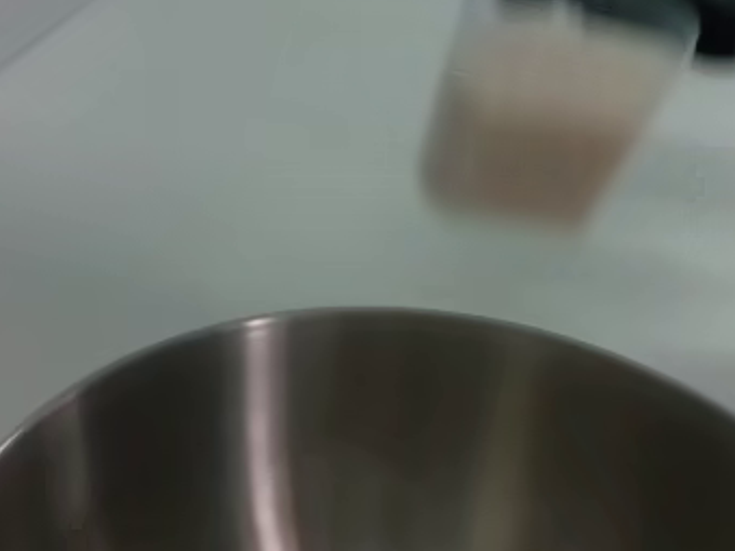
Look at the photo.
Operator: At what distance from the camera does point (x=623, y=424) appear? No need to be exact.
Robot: Around 38 cm.
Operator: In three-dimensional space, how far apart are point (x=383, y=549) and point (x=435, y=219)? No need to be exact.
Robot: Around 21 cm.
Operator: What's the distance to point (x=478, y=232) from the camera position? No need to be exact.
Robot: Around 58 cm.
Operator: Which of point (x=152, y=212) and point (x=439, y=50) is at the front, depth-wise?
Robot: Point (x=152, y=212).
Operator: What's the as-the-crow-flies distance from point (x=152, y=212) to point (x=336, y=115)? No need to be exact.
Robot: Around 13 cm.
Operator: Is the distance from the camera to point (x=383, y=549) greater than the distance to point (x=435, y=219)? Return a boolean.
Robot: False
